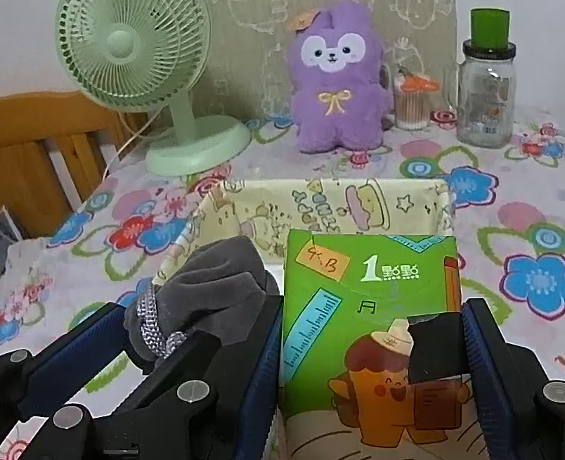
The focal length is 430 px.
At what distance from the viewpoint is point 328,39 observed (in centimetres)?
56.8

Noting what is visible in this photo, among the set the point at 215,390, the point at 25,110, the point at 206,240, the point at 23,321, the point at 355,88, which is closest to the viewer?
the point at 215,390

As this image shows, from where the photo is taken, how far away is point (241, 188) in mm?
368

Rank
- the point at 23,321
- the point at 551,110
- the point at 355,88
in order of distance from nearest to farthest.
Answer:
the point at 23,321
the point at 355,88
the point at 551,110

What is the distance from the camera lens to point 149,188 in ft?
1.98

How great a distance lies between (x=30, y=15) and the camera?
0.69m

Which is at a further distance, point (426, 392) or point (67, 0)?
point (67, 0)

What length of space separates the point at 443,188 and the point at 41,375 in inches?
11.48

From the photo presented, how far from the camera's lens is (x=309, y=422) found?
9.5cm

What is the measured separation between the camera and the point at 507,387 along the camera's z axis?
7.3cm

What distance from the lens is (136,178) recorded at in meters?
0.64

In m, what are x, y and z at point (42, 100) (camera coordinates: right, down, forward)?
(-0.513, -0.249, 0.774)

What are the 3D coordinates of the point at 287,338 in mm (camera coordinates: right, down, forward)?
(1, 27, 106)

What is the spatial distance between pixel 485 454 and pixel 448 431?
0.037 feet

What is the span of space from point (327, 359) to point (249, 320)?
0.04 meters

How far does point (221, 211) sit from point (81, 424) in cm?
30.0

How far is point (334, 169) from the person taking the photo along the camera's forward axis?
0.56 meters

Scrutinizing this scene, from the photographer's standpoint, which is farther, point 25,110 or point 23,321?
point 25,110

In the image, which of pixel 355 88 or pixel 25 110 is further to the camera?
pixel 25 110

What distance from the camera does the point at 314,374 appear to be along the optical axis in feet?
0.33

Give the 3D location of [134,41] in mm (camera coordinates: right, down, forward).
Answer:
(-186, -215, 462)

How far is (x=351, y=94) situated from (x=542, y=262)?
331 mm

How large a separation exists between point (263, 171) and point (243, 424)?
20.52 inches
